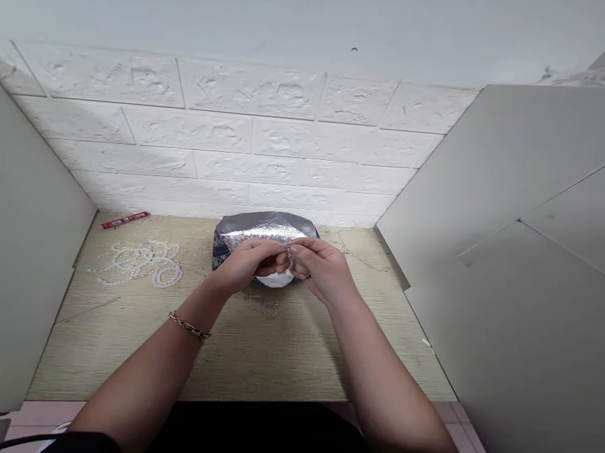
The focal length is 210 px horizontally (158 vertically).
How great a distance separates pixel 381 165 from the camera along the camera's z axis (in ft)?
1.414

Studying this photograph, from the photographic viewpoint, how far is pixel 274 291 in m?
0.354

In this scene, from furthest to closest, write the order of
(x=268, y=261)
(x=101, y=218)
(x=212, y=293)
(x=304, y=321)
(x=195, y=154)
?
(x=101, y=218)
(x=195, y=154)
(x=304, y=321)
(x=268, y=261)
(x=212, y=293)

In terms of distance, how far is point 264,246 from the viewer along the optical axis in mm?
230

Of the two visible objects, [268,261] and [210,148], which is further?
[210,148]

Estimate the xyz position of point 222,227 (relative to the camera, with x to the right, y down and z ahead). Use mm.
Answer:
(-176, 3, 450)

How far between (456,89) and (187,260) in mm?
540

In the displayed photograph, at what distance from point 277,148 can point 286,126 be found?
0.044 meters

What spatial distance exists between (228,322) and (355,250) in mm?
316

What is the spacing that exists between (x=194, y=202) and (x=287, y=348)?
40.1cm

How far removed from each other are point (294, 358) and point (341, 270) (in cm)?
17.4

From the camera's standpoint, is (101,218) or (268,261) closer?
(268,261)

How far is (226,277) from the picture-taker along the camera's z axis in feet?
0.705

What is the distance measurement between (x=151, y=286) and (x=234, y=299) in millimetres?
138

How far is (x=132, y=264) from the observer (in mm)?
336

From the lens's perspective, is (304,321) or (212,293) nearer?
(212,293)

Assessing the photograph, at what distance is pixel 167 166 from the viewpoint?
14.47 inches

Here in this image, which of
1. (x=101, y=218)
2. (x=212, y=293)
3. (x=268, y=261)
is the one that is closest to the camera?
(x=212, y=293)

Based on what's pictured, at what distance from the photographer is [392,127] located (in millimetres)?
372

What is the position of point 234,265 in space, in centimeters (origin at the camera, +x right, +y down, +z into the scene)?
(-7.2, 5.5, 21.8)

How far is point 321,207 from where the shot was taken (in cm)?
50.6

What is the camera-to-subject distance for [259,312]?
0.317m

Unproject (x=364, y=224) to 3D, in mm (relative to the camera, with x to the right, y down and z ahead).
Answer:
(150, -5, 569)
